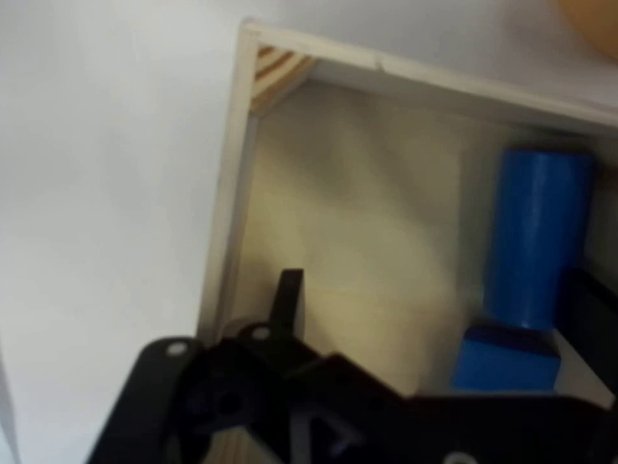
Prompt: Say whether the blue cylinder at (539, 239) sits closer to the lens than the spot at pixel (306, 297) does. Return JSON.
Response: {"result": true}

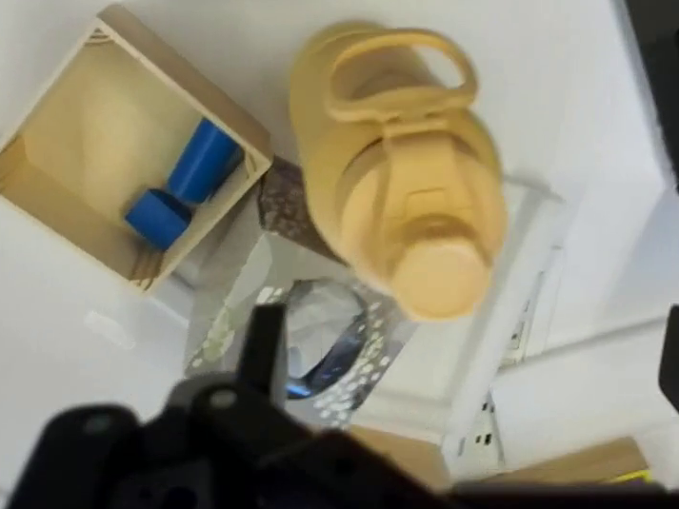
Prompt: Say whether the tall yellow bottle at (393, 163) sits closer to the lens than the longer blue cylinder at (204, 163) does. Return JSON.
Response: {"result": true}

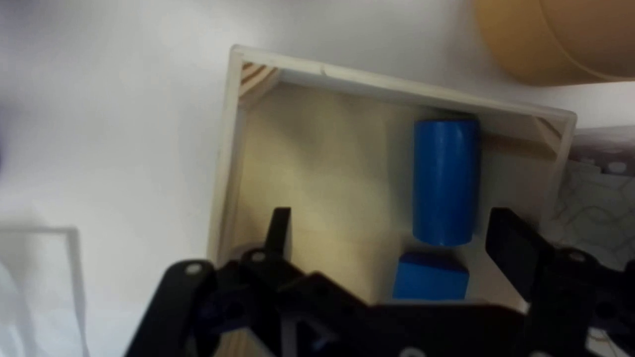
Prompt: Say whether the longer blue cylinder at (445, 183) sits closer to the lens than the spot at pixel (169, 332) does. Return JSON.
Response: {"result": false}

